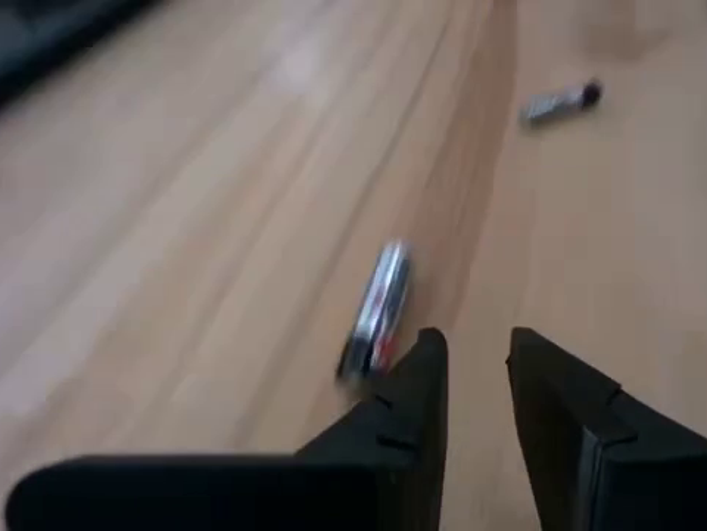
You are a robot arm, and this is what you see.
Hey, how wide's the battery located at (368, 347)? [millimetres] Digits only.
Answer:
14
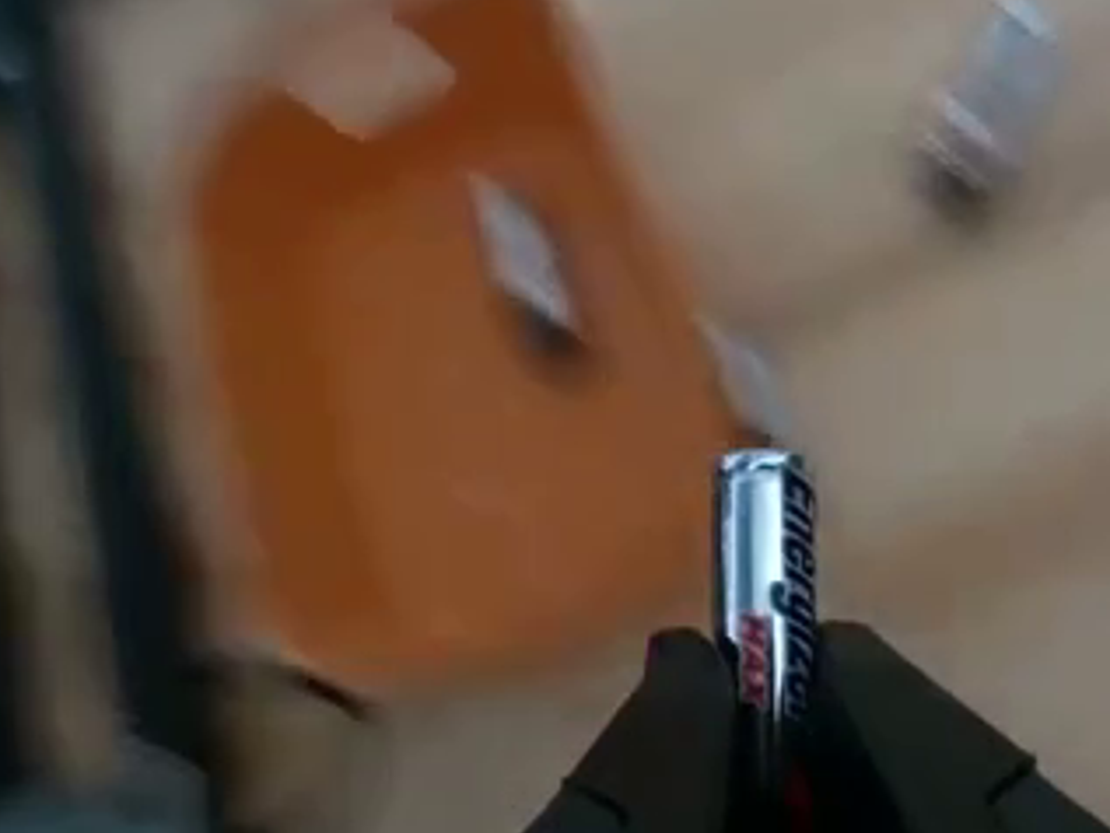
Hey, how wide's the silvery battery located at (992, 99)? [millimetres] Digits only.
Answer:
25
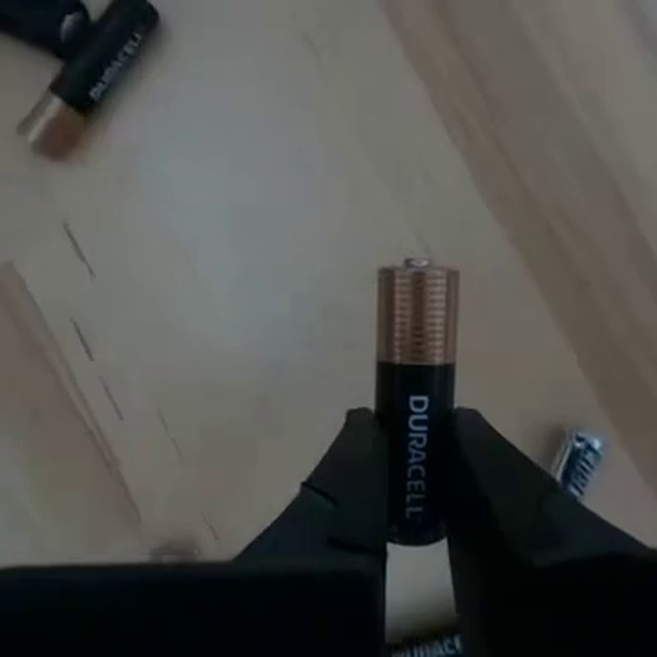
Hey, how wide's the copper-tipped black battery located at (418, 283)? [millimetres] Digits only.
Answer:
12
